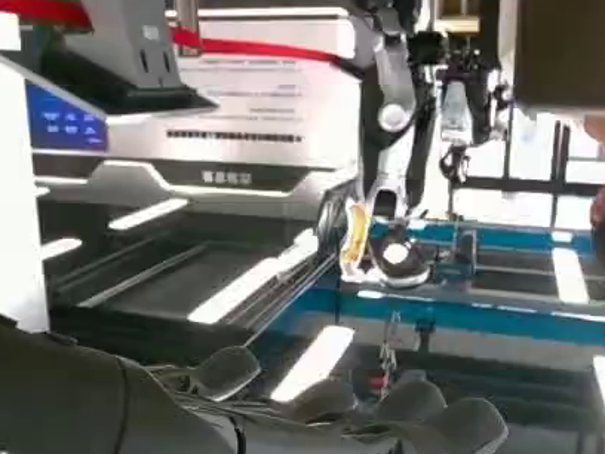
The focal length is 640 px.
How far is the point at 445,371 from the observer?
3.777m

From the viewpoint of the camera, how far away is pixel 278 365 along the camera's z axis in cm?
371.5

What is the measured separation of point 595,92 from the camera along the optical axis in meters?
0.265

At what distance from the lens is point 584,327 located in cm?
413.9

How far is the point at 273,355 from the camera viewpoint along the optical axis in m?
3.802

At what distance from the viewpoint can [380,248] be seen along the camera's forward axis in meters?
2.314

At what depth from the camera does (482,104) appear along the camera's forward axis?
166.35 inches

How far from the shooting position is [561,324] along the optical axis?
4176 millimetres
